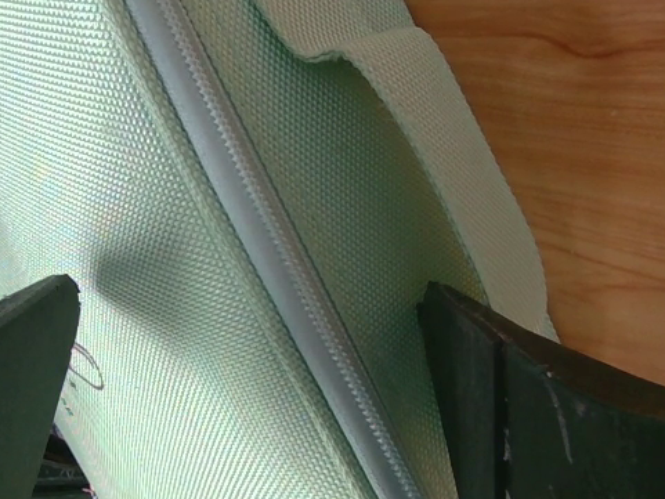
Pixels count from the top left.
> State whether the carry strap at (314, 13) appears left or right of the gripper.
right
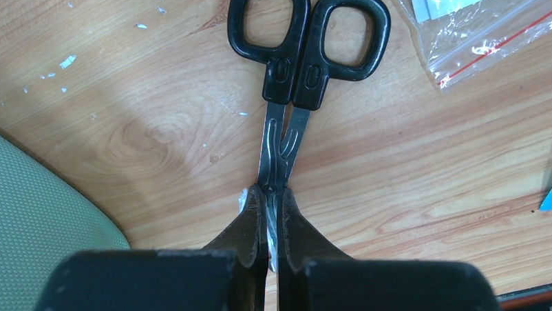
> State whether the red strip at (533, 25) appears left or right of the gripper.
right
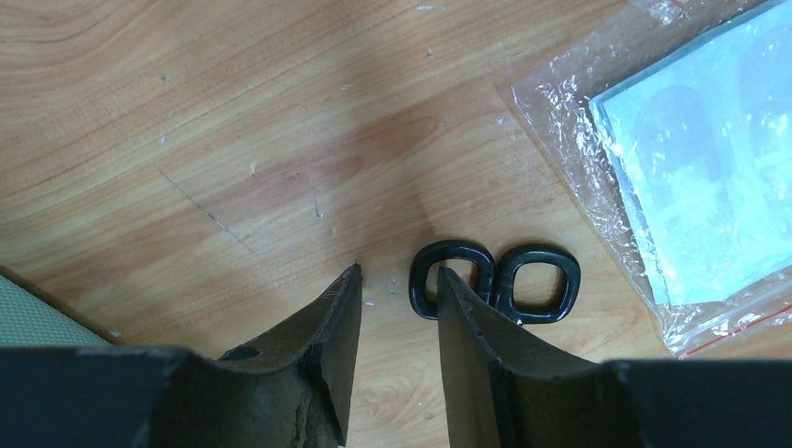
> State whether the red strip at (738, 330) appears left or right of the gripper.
right
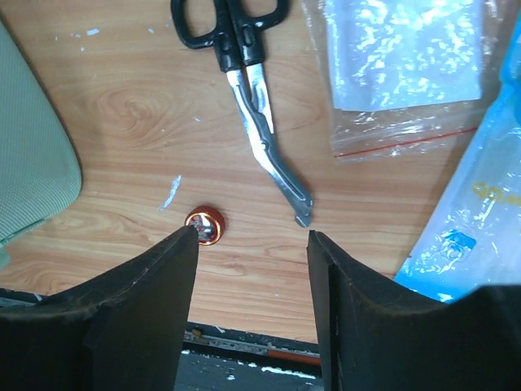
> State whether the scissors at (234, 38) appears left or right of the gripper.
left
